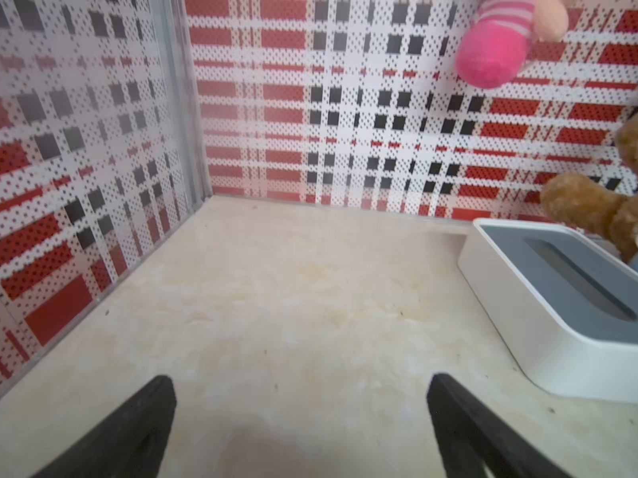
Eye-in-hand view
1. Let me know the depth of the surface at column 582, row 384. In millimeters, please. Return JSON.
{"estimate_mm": 223}
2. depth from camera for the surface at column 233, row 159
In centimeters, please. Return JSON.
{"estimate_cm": 50.8}
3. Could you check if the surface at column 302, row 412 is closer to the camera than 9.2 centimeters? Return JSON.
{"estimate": false}
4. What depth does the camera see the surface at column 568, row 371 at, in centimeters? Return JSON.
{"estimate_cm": 22.0}
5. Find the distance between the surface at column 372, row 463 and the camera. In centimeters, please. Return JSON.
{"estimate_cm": 18.1}
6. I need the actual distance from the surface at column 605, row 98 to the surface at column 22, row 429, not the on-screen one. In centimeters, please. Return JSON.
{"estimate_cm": 75.0}
